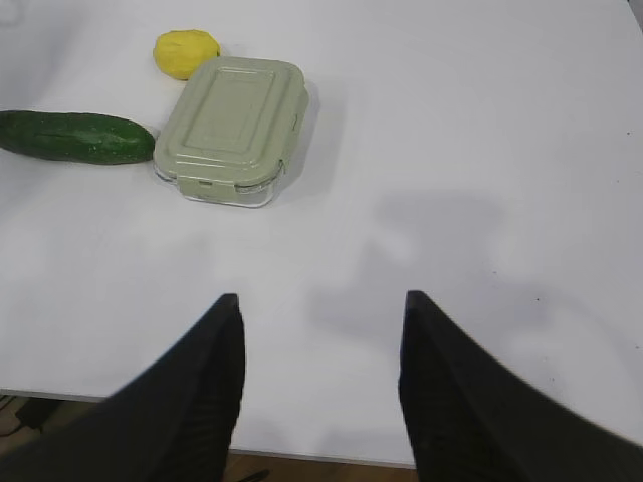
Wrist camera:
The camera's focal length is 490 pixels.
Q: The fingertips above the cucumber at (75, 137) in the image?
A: no
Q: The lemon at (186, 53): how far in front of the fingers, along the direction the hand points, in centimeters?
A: 42.6 centimeters
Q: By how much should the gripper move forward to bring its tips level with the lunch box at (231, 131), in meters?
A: 0.300 meters
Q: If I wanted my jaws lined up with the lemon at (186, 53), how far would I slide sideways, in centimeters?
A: 12.5 centimeters to the left
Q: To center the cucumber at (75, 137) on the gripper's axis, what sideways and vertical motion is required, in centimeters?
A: 20.7 centimeters to the left, 3.8 centimeters down
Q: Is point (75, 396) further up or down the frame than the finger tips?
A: down
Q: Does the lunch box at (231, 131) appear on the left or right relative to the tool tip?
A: left
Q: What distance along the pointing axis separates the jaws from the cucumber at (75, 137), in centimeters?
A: 33.3 centimeters
